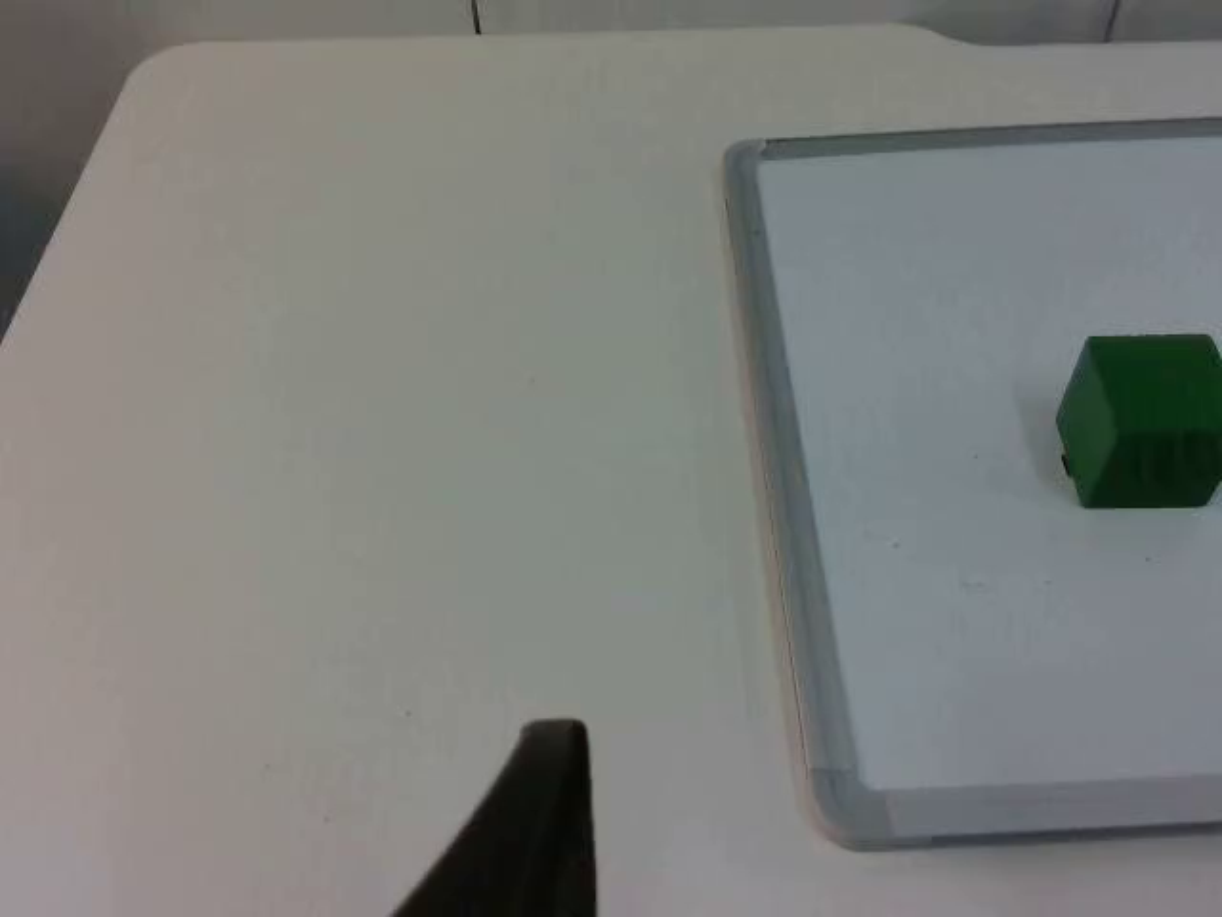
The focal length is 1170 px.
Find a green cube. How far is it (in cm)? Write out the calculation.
Position in the image: (1142, 421)
Opposite edges: (1138, 335), (1138, 507)
Apparent size = 507 - 335 = 172 px
Physical size: about 6.7 cm
Distance from the camera = focal length * physical size / apparent size = 1170 * 6.7 / 172 = 45.6 cm
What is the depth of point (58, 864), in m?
0.39
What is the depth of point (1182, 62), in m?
0.69
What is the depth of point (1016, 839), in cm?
38.8
